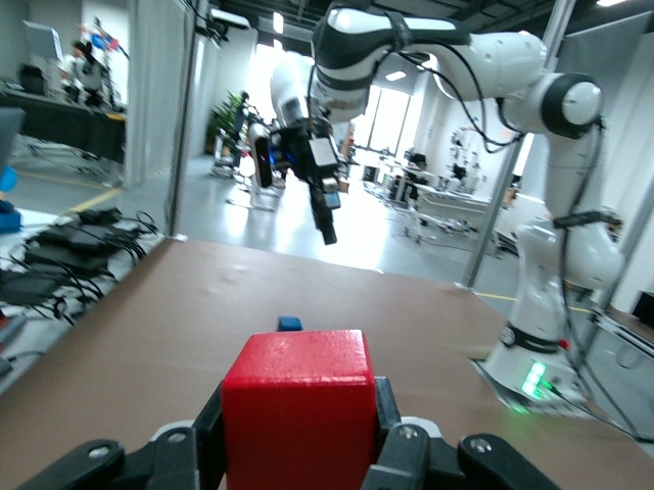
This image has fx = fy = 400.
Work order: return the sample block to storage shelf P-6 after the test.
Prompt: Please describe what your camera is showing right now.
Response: A red block sits between black gripper fingers above a brown tabletop, with a white robot arm mounted at the right and a bright lab or workshop behind.

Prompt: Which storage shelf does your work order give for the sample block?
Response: Shelf P-6

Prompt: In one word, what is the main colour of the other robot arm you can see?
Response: White

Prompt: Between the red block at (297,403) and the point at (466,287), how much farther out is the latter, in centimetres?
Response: 153.6 cm

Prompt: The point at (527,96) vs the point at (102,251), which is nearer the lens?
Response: the point at (527,96)

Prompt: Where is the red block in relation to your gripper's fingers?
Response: The red block is between your gripper's two black fingers.

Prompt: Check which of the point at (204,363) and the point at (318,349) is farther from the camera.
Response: the point at (204,363)

